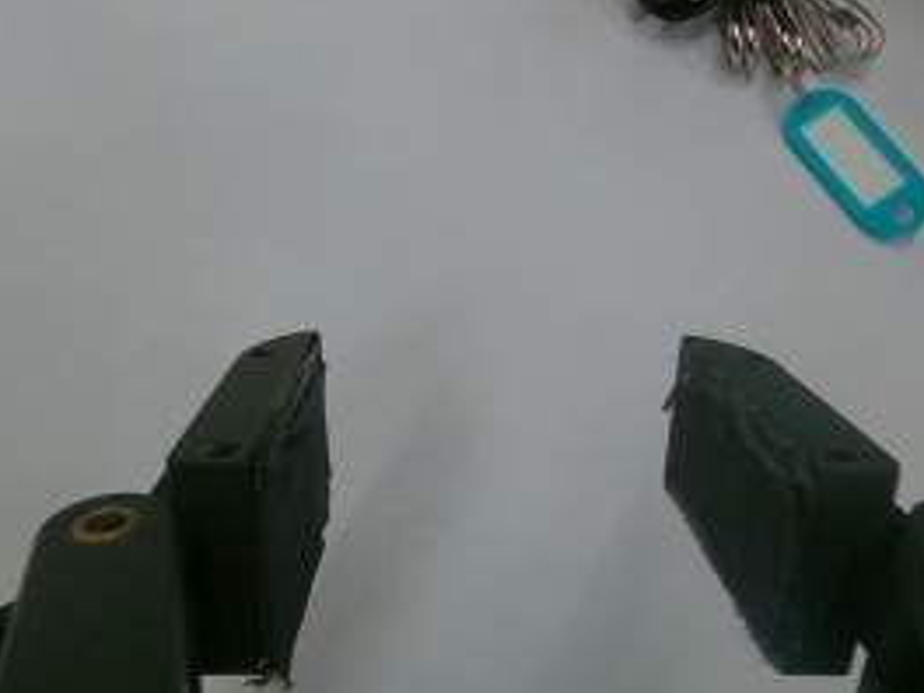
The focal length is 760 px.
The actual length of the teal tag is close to 4.7 cm.
